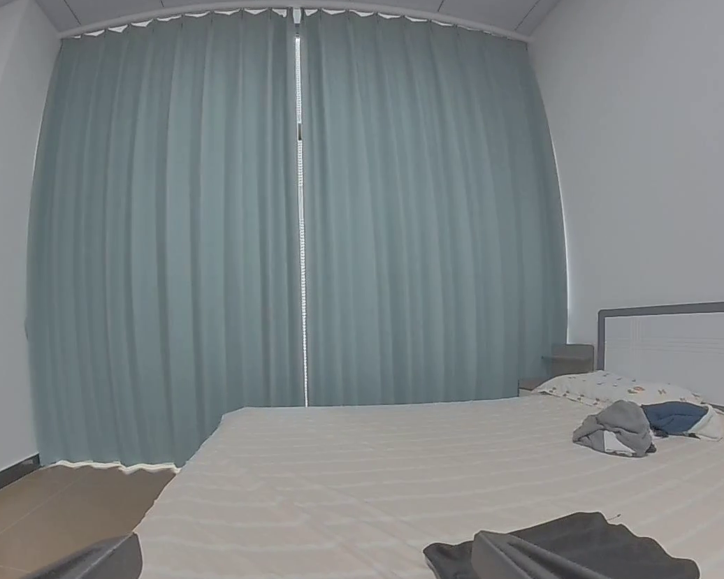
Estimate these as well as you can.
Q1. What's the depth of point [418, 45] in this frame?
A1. Roughly 231.8 cm from the viewpoint.

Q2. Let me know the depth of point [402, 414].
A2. 144.5 cm from the camera.

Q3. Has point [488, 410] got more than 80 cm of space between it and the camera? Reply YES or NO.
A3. YES.

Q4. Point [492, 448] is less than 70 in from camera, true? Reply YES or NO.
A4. YES.

